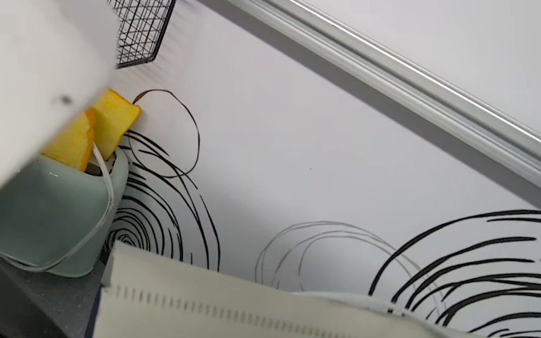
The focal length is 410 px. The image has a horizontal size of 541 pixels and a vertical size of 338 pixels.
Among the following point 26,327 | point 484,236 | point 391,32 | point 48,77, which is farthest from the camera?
point 484,236

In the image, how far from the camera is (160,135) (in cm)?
55.5

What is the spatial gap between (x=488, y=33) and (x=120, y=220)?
49.5 centimetres

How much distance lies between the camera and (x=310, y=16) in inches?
15.93

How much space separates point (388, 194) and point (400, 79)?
0.122 metres

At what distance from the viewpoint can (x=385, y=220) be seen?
1.596 ft

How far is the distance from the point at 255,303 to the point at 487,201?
39.1 centimetres

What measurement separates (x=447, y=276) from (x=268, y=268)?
0.194 meters

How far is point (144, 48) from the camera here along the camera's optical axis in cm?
45.2

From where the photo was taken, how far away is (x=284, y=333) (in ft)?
0.375

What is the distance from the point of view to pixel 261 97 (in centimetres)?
49.3

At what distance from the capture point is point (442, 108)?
0.401m

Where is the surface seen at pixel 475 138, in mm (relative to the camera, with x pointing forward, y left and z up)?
(394, -158, 22)

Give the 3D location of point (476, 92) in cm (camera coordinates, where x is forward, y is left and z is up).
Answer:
(41.6, -16.7, 6.0)

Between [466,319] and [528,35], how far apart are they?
0.261 meters

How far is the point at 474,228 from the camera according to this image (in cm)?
46.0

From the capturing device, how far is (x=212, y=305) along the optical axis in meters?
0.105

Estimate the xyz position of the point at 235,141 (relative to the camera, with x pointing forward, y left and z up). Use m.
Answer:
(0.519, 0.048, 0.032)

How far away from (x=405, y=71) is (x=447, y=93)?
0.119 feet

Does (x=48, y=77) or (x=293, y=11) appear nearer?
(x=48, y=77)

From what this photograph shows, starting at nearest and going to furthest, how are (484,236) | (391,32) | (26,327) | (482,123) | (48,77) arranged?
(48,77) → (26,327) → (482,123) → (391,32) → (484,236)

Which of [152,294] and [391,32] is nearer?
[152,294]

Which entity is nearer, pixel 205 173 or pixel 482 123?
pixel 482 123
